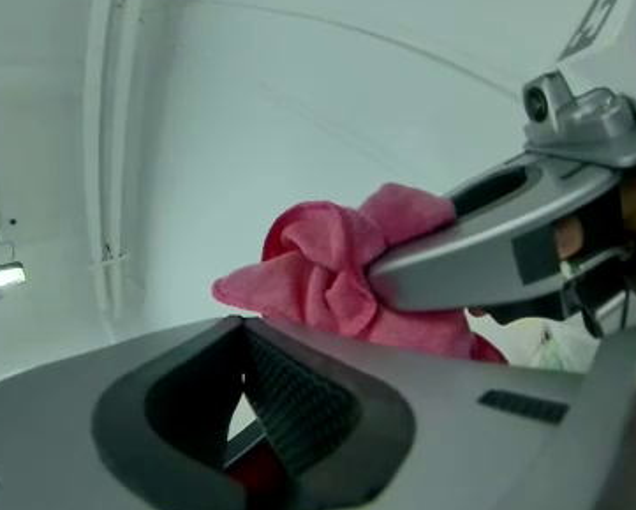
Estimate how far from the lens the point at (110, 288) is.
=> Approx. 211.9 cm
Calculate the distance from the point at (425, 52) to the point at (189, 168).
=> Approx. 124.7 cm
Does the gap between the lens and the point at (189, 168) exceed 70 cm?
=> Yes
